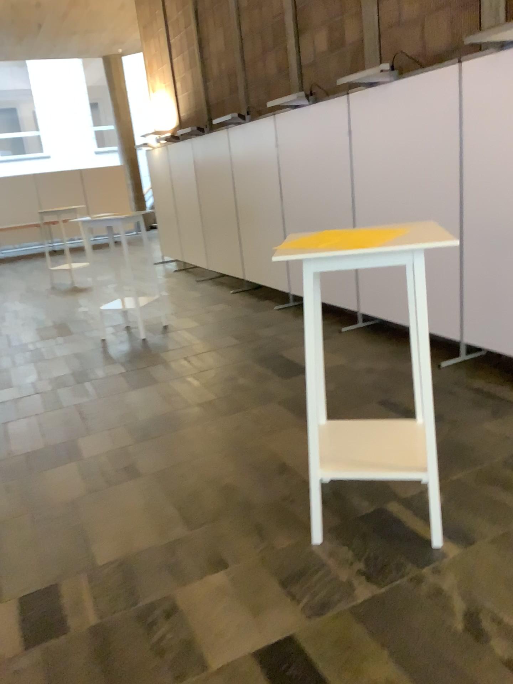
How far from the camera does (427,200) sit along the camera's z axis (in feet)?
13.0

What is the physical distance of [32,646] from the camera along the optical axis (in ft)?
6.38

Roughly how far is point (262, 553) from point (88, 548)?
0.75 metres

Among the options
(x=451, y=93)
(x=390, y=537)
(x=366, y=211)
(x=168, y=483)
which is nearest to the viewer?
(x=390, y=537)

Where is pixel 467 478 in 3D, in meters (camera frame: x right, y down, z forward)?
(0.96, 0.63, 2.61)

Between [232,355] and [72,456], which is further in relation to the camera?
[232,355]

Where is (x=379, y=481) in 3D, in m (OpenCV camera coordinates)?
(0.55, 0.64, 2.57)

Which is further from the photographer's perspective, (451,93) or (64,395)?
(64,395)

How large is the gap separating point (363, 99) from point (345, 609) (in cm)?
372

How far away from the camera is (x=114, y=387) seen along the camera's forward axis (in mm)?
4293

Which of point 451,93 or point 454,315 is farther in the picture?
point 454,315

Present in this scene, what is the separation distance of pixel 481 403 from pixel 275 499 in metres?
1.49

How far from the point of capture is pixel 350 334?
4.94 meters

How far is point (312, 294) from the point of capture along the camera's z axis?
7.99ft

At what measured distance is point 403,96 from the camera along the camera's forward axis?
3979mm

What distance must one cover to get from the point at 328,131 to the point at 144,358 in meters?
2.50

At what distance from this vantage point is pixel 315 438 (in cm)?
223

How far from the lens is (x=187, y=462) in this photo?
3061mm

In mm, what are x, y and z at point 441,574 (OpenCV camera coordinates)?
(661, 845, 2059)

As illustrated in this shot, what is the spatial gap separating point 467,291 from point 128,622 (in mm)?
2971

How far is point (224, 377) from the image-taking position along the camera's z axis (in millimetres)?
4273

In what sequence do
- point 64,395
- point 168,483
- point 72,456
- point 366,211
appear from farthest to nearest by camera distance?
1. point 366,211
2. point 64,395
3. point 72,456
4. point 168,483

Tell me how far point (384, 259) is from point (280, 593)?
1.24 metres
